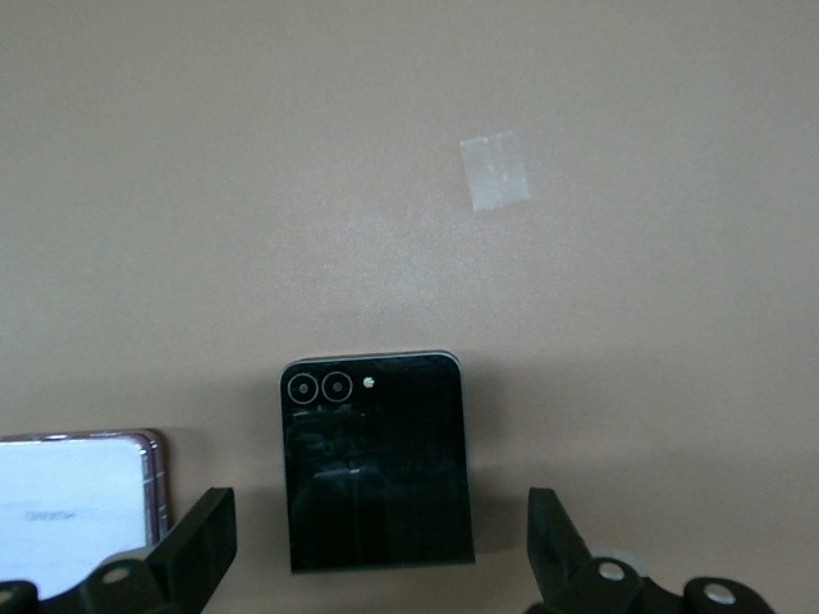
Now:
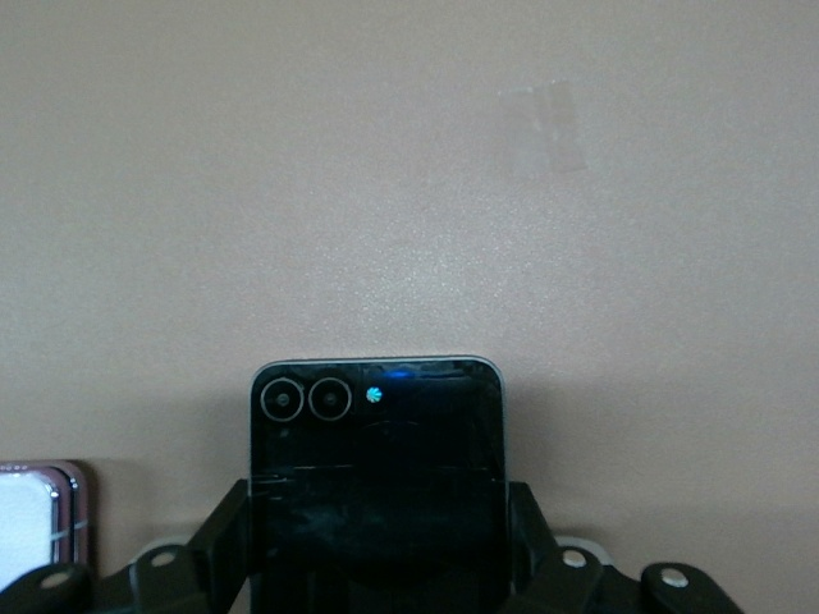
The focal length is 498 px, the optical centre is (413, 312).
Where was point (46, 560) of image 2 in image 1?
[141, 498]
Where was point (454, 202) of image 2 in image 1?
[429, 229]
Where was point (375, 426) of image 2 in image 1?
[370, 404]
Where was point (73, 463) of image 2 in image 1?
[150, 431]
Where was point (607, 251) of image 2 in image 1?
[544, 264]
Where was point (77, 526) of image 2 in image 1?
[158, 475]
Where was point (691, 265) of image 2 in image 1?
[607, 274]
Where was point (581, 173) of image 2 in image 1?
[525, 205]
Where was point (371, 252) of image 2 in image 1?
[366, 268]
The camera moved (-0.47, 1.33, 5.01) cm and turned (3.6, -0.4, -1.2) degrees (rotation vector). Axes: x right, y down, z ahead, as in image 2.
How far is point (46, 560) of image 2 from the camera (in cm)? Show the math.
Same point in image 1: (141, 498)
Lens distortion: small
With the camera's turn undone = (141, 498) rotated by (-3.6, 0.4, 1.2) degrees = (134, 528)
Parallax in x = 134 - 46 = 88 px
Pixels from centre = 134 - 413 = -279 px
Depth = (focal length * move right - pixels from centre * move ahead) / parallax = (498 * (-0.47) - (-279) * 5.01) / 88 = (-234.06 - (-1397.79)) / 88 = 1163.73 / 88 = 13.2 cm
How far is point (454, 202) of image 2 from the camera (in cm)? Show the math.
Same point in image 1: (429, 229)
Lens distortion: small
With the camera's turn undone = (429, 229) rotated by (-3.6, 0.4, 1.2) degrees = (434, 261)
Parallax in y = 261 - 202 = 59 px
Pixels from centre = 261 - 312 = -51 px
Depth = (focal length * move down - pixels from centre * move ahead) / parallax = (498 * 1.33 - (-51) * 5.01) / 59 = (662.34 - (-255.51)) / 59 = 917.85 / 59 = 15.6 cm
